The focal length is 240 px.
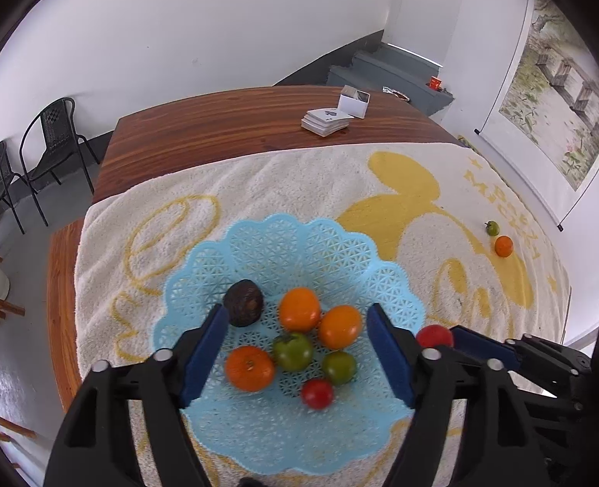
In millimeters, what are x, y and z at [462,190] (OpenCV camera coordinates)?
(348, -113, 411)

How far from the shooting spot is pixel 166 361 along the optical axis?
0.066 metres

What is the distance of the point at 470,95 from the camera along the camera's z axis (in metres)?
0.987

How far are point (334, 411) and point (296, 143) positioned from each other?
40.8 centimetres

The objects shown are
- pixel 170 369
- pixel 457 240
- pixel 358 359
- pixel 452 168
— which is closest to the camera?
pixel 170 369

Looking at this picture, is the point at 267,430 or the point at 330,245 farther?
the point at 330,245

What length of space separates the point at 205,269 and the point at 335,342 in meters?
0.126

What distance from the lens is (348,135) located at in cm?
45.8

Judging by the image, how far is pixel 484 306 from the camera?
25.2 centimetres

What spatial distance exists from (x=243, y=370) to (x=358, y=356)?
0.106 meters

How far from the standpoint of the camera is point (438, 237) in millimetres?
313

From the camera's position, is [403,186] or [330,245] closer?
[330,245]

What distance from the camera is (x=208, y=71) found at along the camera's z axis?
4.300 feet

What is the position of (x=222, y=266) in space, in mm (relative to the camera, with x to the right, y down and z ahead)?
(-68, 20, 203)

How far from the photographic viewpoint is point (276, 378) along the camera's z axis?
17.8cm

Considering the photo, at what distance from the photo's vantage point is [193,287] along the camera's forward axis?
0.182 meters

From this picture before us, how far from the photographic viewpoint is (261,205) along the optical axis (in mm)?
292

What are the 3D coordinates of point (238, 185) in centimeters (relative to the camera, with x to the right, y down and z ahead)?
(-8.3, -8.0, 31.0)

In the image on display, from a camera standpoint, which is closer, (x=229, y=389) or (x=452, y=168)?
(x=229, y=389)

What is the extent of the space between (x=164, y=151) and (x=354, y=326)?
15.89 inches

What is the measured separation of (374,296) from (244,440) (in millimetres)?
168

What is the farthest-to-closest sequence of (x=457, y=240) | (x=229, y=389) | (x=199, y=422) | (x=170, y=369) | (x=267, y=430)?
(x=457, y=240)
(x=229, y=389)
(x=267, y=430)
(x=199, y=422)
(x=170, y=369)

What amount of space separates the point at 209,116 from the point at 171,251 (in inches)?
14.12
